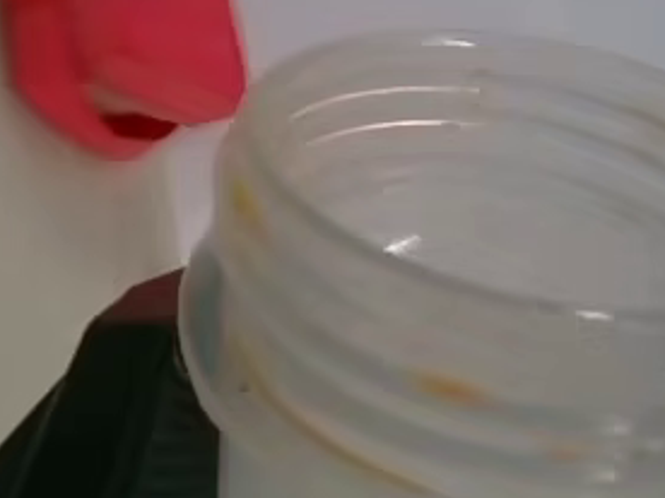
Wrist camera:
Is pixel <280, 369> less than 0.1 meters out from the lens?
yep

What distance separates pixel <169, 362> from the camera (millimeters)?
I'd say 71 millimeters.

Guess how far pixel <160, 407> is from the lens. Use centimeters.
That's 6.7 centimeters.

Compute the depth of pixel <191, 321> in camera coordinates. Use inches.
It's 2.9 inches away.

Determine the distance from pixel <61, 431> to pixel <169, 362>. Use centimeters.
Around 0.9 centimeters.

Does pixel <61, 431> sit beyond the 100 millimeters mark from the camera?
nope

